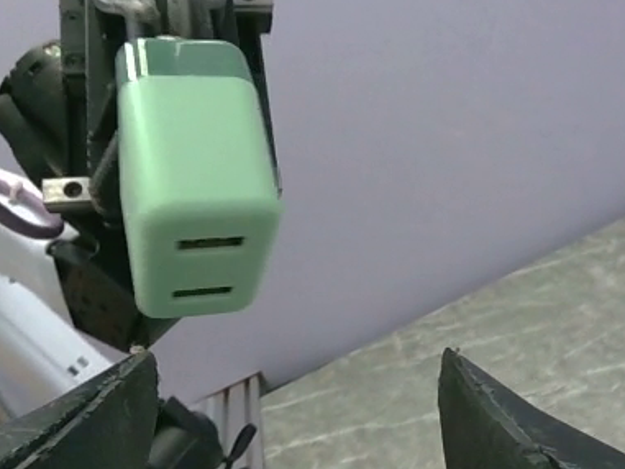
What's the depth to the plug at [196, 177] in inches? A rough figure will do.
5 inches
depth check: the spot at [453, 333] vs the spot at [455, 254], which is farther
the spot at [455, 254]
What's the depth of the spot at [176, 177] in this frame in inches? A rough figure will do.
5 inches
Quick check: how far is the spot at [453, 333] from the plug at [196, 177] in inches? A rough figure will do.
24 inches
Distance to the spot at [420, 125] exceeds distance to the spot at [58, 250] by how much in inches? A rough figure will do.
16 inches
